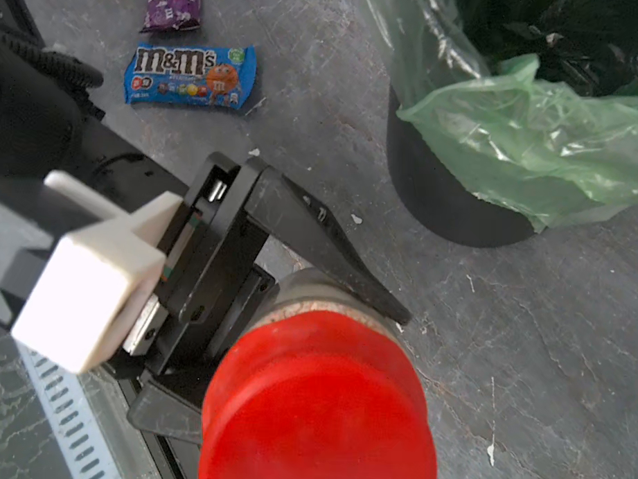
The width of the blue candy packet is 54 mm.
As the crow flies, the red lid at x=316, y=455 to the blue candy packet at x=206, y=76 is 408 mm.
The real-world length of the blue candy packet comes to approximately 130 mm.
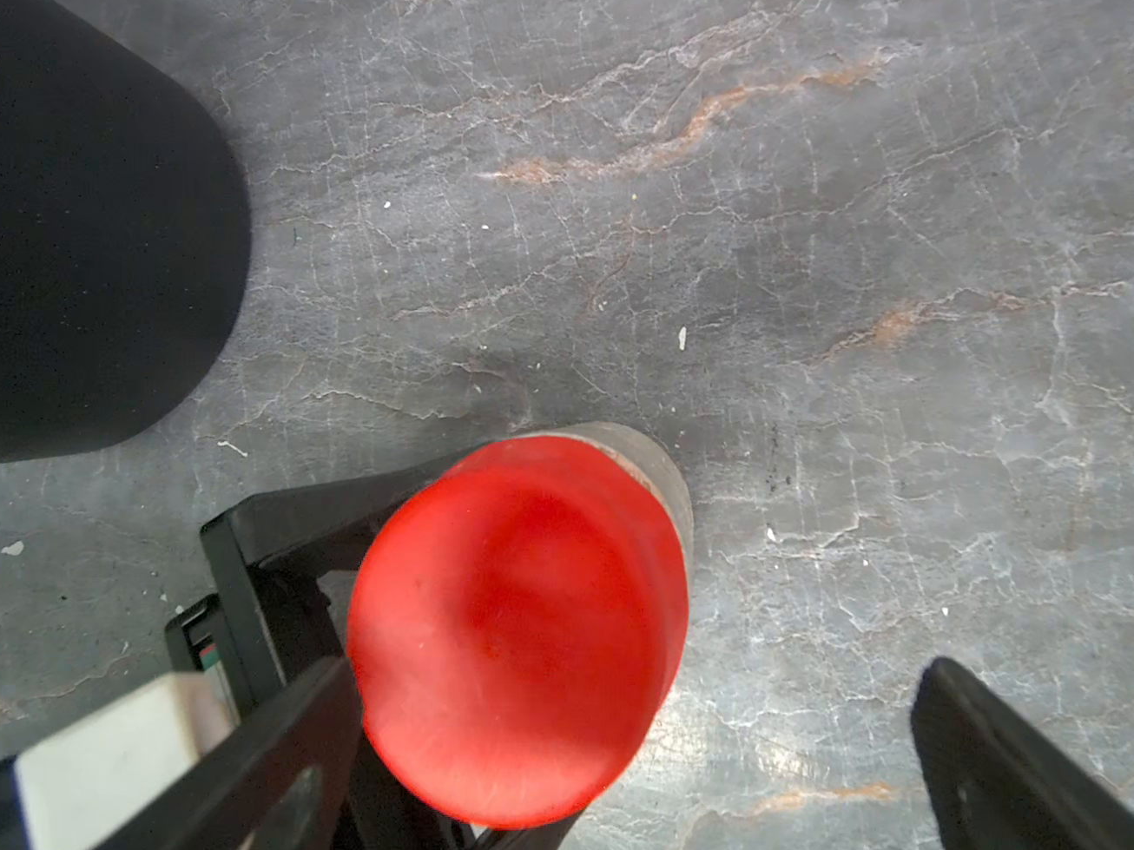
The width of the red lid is 63 mm.
